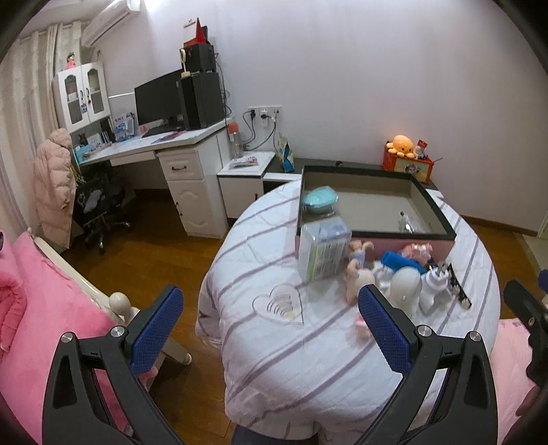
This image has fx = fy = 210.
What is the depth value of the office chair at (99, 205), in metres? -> about 1.317m
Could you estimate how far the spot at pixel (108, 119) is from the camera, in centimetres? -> about 156.4cm
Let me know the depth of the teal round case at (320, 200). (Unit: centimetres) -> about 38.9cm
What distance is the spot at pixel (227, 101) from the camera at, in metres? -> about 1.341m
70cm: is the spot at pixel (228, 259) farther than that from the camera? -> nope
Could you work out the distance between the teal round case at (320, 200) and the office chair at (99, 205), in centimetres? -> about 175.5cm
